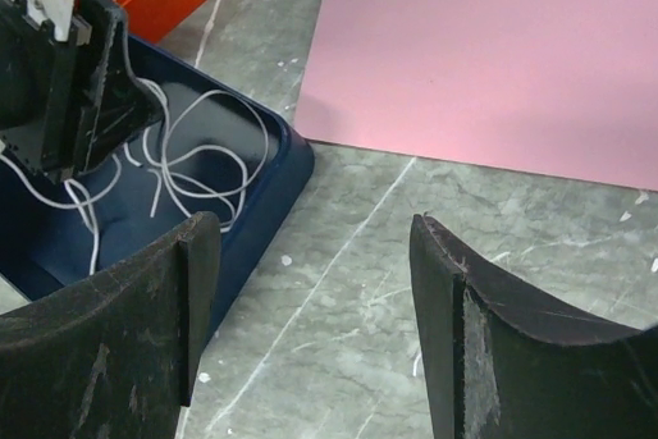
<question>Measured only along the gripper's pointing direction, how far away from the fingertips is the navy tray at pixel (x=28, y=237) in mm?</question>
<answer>145 millimeters</answer>
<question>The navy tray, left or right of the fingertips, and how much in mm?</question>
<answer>left 231 millimeters</answer>
